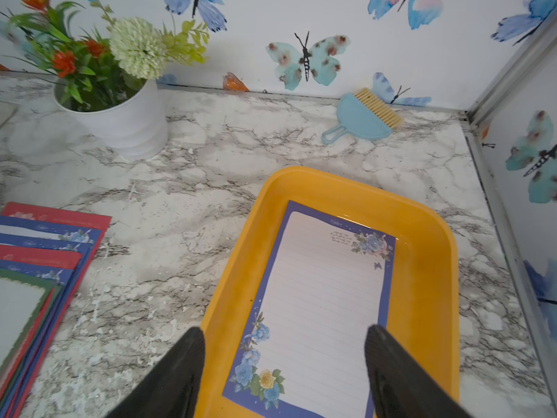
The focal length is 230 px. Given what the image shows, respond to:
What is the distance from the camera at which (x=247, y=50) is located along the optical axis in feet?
1.453

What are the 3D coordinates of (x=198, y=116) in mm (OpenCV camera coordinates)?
(-155, -167, 454)

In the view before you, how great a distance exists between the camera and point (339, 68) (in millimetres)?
450

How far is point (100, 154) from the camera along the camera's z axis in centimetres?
41.0

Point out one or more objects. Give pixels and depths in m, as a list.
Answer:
- blue comb [359,117]: 0.447 m
- single blue-bordered sheet [319,300]: 0.307 m

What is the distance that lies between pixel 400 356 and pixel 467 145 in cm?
49.9

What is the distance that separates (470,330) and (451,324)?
99 millimetres

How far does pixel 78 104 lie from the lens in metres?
0.301

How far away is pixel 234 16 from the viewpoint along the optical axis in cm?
39.9

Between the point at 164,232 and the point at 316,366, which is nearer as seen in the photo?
the point at 316,366

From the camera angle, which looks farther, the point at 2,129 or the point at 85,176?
the point at 2,129

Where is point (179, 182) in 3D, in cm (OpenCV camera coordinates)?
(-16.5, -4.1, 38.8)

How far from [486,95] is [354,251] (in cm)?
41.6

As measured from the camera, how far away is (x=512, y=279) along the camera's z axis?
336mm

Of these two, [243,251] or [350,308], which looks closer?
[243,251]

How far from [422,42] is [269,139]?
0.301 metres

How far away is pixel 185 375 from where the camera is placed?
0.080 meters

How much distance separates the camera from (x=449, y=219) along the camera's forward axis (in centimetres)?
36.8
